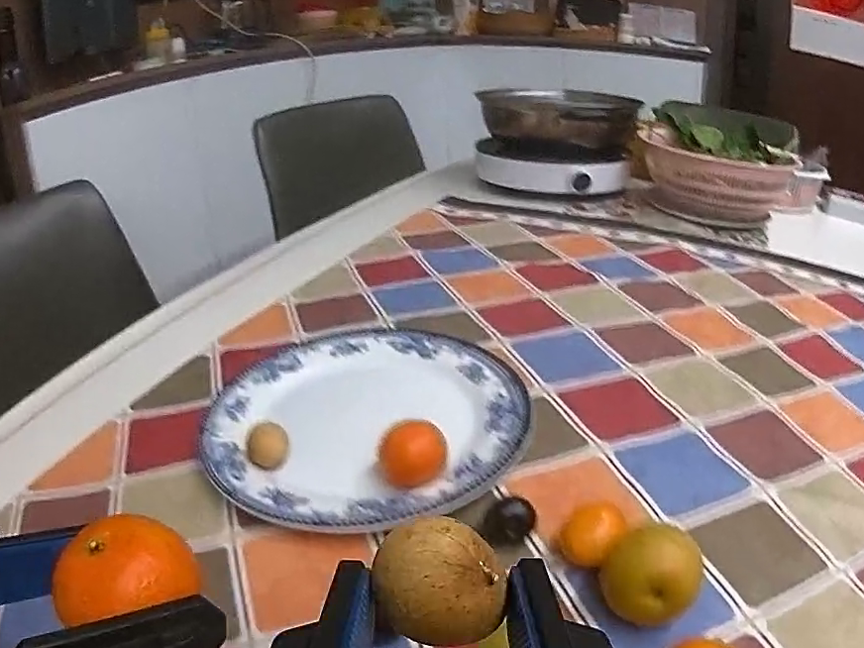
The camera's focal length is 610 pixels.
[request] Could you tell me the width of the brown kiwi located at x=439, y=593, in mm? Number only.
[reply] 25
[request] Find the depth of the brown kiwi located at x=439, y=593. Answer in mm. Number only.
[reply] 110
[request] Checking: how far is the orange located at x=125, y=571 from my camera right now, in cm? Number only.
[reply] 12.9
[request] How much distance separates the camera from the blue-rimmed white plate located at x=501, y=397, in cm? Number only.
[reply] 40.9
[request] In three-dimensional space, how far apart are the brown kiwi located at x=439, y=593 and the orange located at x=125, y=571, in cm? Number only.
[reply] 7.7
